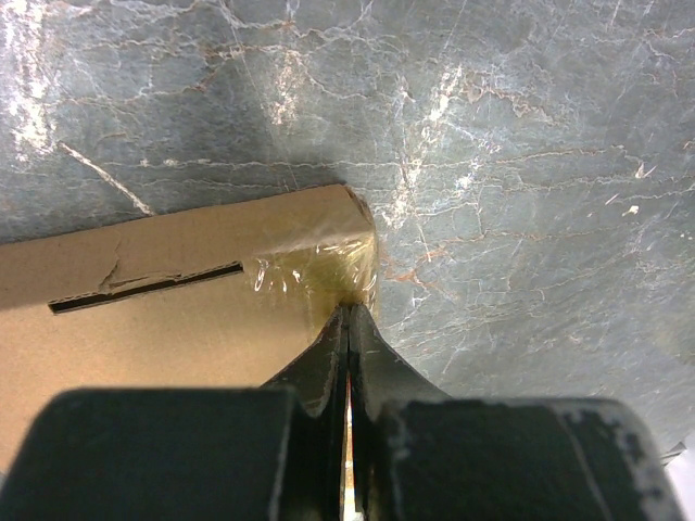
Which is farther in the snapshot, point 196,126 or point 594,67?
point 594,67

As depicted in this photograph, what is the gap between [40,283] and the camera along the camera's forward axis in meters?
0.115

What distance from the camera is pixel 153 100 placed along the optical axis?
117 millimetres

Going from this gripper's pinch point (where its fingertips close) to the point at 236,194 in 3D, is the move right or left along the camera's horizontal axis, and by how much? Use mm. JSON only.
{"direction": "left", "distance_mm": 37}

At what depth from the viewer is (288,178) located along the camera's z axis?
146mm

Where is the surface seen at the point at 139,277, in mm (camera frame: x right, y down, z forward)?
(-59, 4, 116)

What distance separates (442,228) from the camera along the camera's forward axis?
0.609 feet

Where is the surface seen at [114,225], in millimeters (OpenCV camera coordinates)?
(-76, -11, 134)

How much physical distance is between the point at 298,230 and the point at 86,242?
0.209 feet

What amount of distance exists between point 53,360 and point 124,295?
0.101 ft

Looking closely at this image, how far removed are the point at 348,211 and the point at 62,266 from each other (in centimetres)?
8.5

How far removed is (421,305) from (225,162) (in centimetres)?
12.1

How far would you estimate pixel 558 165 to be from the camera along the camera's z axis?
0.613 ft

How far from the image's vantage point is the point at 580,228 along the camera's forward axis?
22.0 cm

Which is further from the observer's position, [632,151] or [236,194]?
[632,151]

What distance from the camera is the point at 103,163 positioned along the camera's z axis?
0.123m

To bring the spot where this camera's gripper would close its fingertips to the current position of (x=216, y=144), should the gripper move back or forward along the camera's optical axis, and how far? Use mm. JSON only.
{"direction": "back", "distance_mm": 19}

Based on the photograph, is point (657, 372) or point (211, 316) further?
point (657, 372)

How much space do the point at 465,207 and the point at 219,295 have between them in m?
0.109

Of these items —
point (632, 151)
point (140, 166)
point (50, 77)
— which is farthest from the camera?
point (632, 151)

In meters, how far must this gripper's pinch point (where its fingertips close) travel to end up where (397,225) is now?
0.048

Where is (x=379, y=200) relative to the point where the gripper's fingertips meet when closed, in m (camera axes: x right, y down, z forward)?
(0.012, -0.043, 0.016)

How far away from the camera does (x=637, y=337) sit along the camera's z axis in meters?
0.332

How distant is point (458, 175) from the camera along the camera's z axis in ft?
0.560

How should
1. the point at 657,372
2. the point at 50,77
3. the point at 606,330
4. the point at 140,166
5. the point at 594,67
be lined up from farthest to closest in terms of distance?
the point at 657,372 → the point at 606,330 → the point at 594,67 → the point at 140,166 → the point at 50,77

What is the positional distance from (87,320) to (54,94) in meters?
0.061

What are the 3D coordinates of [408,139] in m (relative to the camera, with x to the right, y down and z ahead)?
(0.020, -0.044, 0.153)
